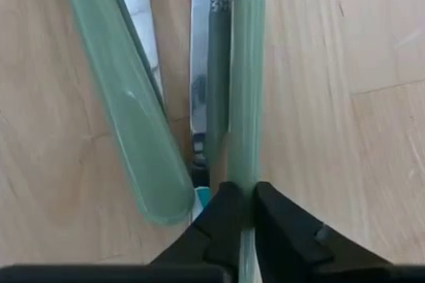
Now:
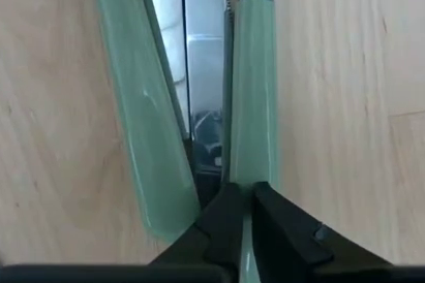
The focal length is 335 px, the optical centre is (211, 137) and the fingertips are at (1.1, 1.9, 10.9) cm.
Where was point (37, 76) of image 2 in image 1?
[4, 78]
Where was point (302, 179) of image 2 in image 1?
[273, 158]
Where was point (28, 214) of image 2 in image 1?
[6, 216]
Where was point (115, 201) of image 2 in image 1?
[94, 198]
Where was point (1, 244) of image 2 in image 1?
out of view
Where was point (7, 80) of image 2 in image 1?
out of view
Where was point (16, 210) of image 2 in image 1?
out of view
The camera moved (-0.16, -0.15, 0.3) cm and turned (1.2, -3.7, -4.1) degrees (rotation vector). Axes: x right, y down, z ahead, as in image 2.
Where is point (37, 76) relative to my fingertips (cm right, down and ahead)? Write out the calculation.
In image 1: (4, 78)
Lens distortion: small
Without the rotation = (4, 78) rotated by (-1.2, 3.7, 4.1) degrees = (38, 74)
Disparity in y = 74 − 76 = -2 px, too small to triangulate
Estimated depth ≈ 9.8 cm
Right of the camera = (x − centre x) × depth ÷ focal length = (37 − 211) × 9.8 ÷ 335 = -5.1 cm
Down from the camera = (y − centre y) × depth ÷ focal length = (76 − 137) × 9.8 ÷ 335 = -1.8 cm
Offset = (right, down, depth) − fingertips = (-5.1, -1.8, 9.8) − (1.1, 1.9, 10.9) = (-6.2, -3.7, -1.1) cm
Between the fingers? no
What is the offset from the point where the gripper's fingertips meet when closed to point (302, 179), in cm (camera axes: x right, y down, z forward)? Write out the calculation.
In image 1: (273, 158)
Lens distortion: small
Without the rotation = (273, 158) rotated by (-1.2, 3.7, 4.1) degrees = (294, 171)
Disparity in x = 294 − 302 = -8 px, too small to triangulate
Estimated depth ≈ 9.8 cm
Right of the camera = (x − centre x) × depth ÷ focal length = (302 − 211) × 9.8 ÷ 335 = 2.7 cm
Down from the camera = (y − centre y) × depth ÷ focal length = (179 − 137) × 9.8 ÷ 335 = 1.2 cm
Offset = (right, down, depth) − fingertips = (2.7, 1.2, 9.8) − (1.1, 1.9, 10.9) = (1.6, -0.7, -1.1) cm
Between the fingers? yes
